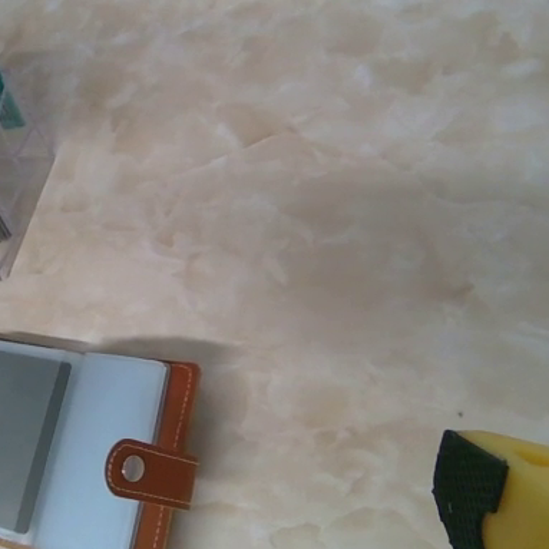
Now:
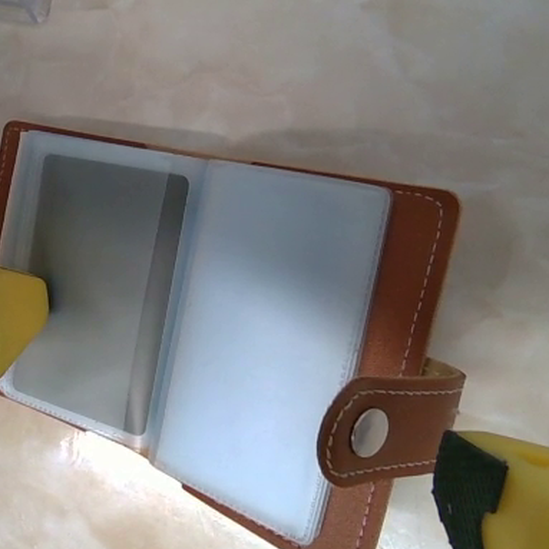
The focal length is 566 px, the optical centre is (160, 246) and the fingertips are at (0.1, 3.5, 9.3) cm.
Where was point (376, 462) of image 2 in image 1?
[141, 488]
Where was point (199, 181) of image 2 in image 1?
[78, 366]
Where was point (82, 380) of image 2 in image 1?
out of view
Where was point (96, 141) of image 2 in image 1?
[23, 344]
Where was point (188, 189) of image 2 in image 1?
[71, 371]
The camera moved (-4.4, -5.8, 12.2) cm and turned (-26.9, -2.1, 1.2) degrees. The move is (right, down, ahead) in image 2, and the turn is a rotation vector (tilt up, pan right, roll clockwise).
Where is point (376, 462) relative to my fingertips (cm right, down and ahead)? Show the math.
Same point in image 1: (141, 488)
Lens distortion: small
With the camera's turn undone = (141, 488) rotated by (26.9, 2.1, -1.2) degrees = (165, 209)
Shift in y = 209 - 462 = -253 px
Pixels from centre = 209 - 246 = -37 px
Depth = (focal length × move down - pixels from centre × move ahead) / shift = (566 × (-5.8) - (-37) × 12.2) / (-253) = (-3282.8 - (-451.4)) / (-253) = -2831.4 / (-253) = 11.2 cm
Right of the camera = (x - centre x) × depth / focal length = (376 - 160) × 11.2 / 566 = 4.3 cm
Down from the camera = (y - centre y) × depth / focal length = (462 - 246) × 11.2 / 566 = 4.3 cm
From the fingertips = (right, down, depth) - fingertips = (4.3, 4.3, 11.2) - (0.1, 3.5, 9.3) = (4.2, 0.8, 1.9) cm
Would closing now pinch that exact spot? maybe
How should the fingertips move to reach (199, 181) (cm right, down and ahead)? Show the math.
Same point in image 1: (78, 366)
Lens distortion: small
With the camera's turn undone = (78, 366) rotated by (26.9, 2.1, -1.2) degrees = (98, 97)
Shift in x = 98 - 199 = -101 px
Pixels from centre = 98 - 160 = -62 px
Depth = (focal length × move right - pixels from centre × move ahead) / shift = (566 × (-4.4) - (-62) × 12.2) / (-101) = (-2490.4 - (-756.4)) / (-101) = -1734 / (-101) = 17.2 cm
Right of the camera = (x - centre x) × depth / focal length = (199 - 160) × 17.2 / 566 = 1.2 cm
Down from the camera = (y - centre y) × depth / focal length = (181 - 246) × 17.2 / 566 = -2.0 cm
From the fingertips = (right, down, depth) - fingertips = (1.2, -2.0, 17.2) - (0.1, 3.5, 9.3) = (1.1, -5.5, 7.9) cm
Would closing now pinch that exact spot? no
